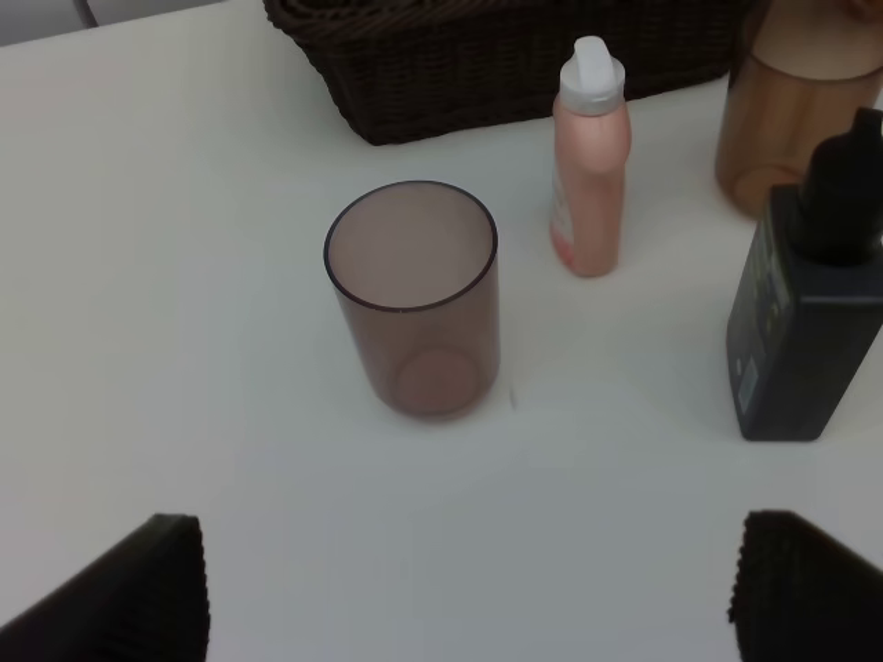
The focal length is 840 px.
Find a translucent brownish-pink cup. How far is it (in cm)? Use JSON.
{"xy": [411, 247], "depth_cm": 38.2}
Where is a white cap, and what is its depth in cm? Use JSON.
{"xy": [593, 76], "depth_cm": 36.4}
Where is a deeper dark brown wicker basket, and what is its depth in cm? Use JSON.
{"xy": [415, 69], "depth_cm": 46.7}
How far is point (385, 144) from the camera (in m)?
0.521
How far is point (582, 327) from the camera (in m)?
0.439
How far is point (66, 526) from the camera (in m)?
0.387
